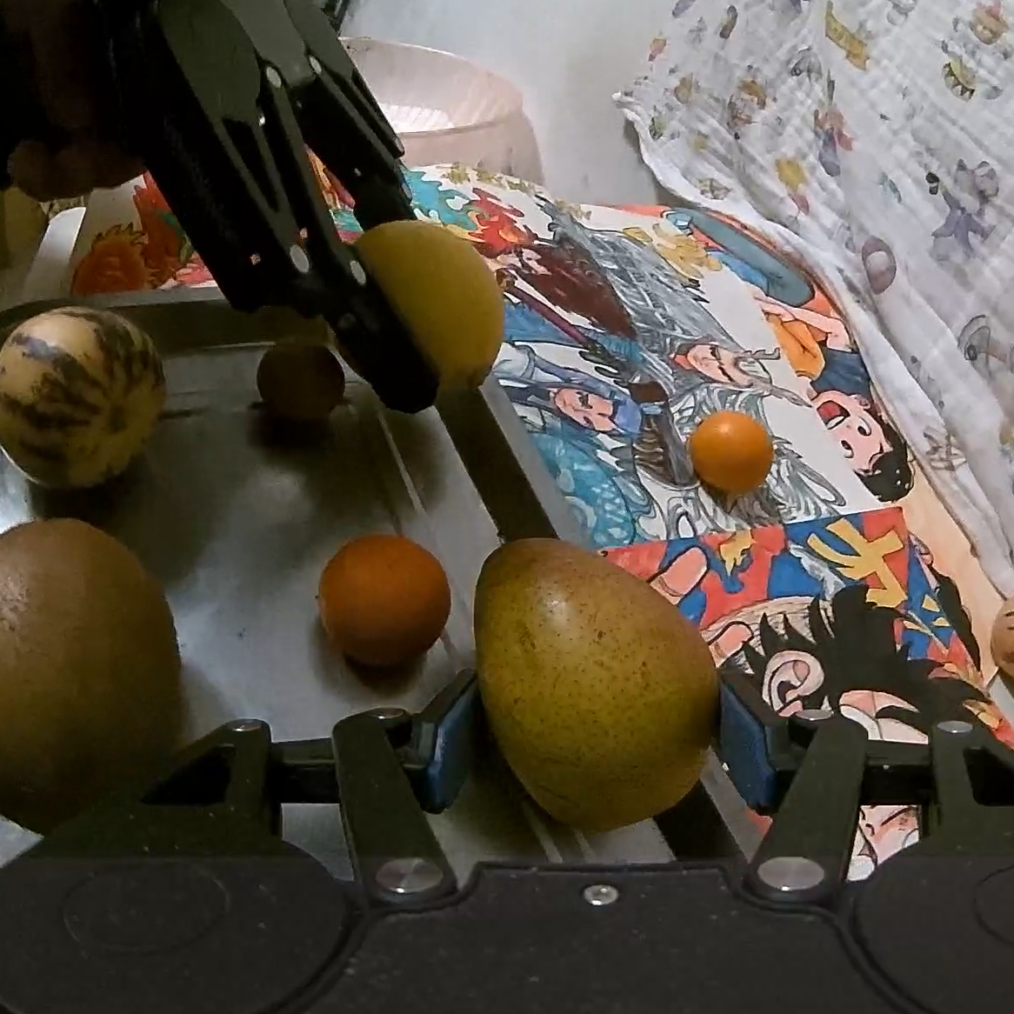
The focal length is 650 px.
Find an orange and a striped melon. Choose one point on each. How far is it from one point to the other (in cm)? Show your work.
Orange: pixel (383, 592), depth ≈ 14.9 cm
Striped melon: pixel (79, 376), depth ≈ 11.6 cm
Gap across the image ≈ 9.0 cm
Depth gap = 14.9 - 11.6 = 3.3 cm
Straight-line distance = √(gap across the image² + depth gap²) = √(9.0² + 3.3²) = 9.6 cm
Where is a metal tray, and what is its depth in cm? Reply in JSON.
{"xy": [238, 517], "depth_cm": 16.9}
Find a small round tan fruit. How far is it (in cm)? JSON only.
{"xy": [301, 380], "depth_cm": 18.5}
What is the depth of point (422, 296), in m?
0.18
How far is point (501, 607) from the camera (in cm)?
13.3
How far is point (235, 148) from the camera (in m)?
0.10
